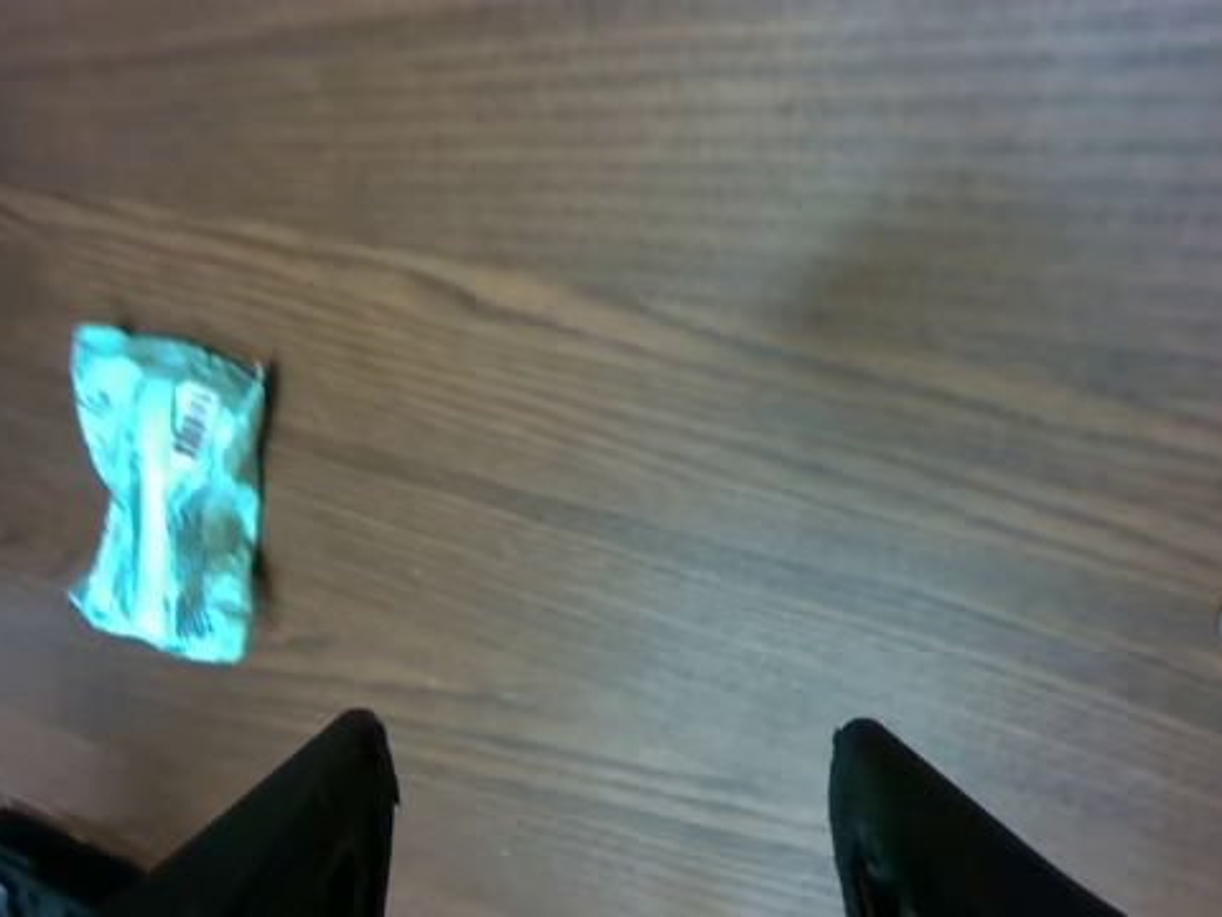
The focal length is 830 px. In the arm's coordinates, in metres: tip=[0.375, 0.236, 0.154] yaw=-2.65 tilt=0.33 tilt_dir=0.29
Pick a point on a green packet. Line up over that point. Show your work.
Green packet: at (171, 403)
Going straight down, the gripper lands at: (812, 388)
Offset right in the picture ~ -0.220 m
Offset up in the picture ~ -0.022 m
Picture right, in the arm's axes = (cos(yaw), sin(yaw)) = (cos(-2.65), sin(-2.65)) = (-0.882, -0.472)
Picture up, in the arm's axes = (-sin(yaw), cos(yaw)) = (0.472, -0.882)
Move = offset right * picture right + offset up * picture up = -0.220 * (-0.882, -0.472) + (-0.022) * (0.472, -0.882) = (0.184, 0.123) m
Target = tip + move = (0.375, 0.236) + (0.184, 0.123) = (0.559, 0.359) m
Distance to move = sqrt(0.184**2 + 0.123**2) = 0.221 m
Lined up to begin with (within 0.02 m)? 0.221 >= 0.02, so no
